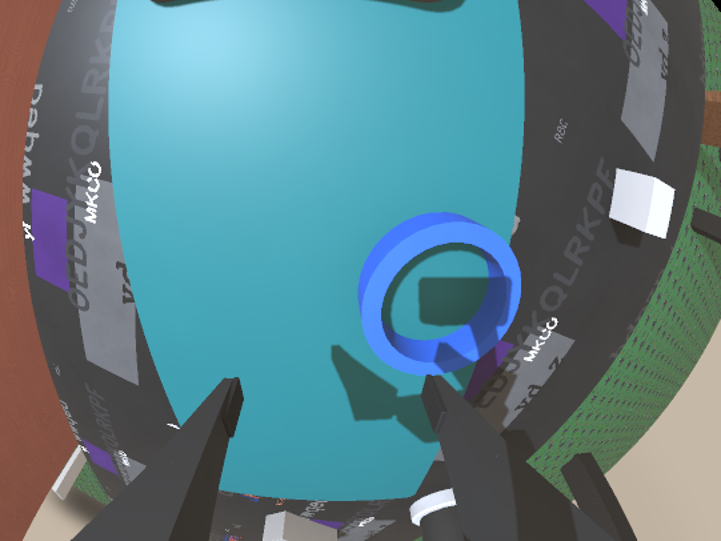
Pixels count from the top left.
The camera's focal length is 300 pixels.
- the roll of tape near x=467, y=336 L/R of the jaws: Right.
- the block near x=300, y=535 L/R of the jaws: Left.
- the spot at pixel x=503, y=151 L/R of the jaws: Right.
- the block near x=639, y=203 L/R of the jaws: Right.
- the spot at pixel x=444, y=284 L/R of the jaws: Right.
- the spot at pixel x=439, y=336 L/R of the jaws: Right.
